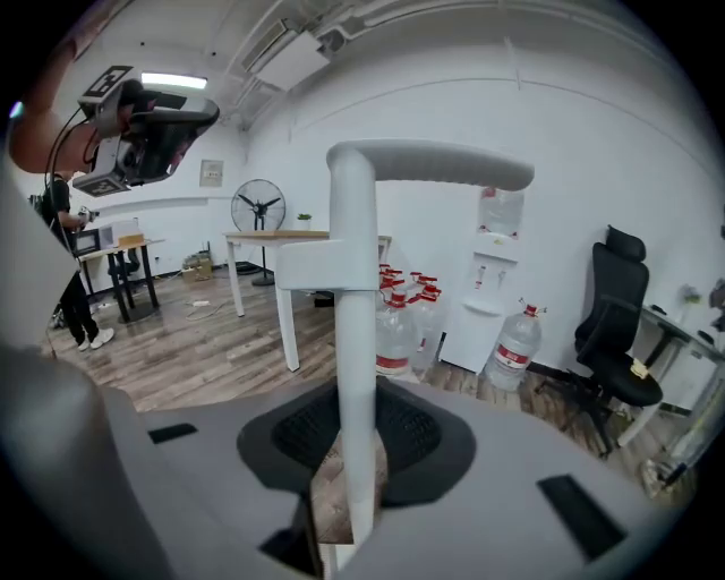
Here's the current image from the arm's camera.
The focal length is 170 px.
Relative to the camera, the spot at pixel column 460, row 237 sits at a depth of 1.051 m.
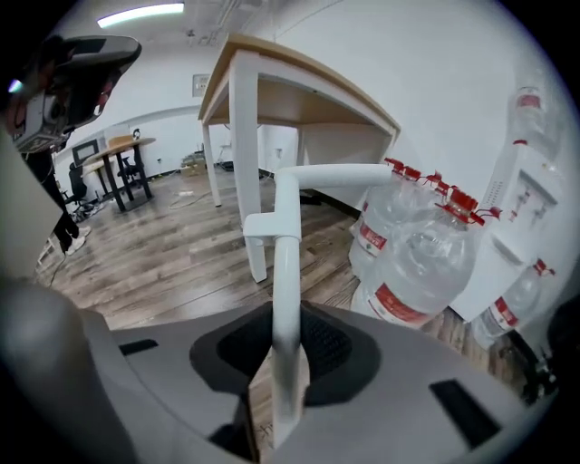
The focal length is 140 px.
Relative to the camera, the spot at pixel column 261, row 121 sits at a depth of 0.947 m.
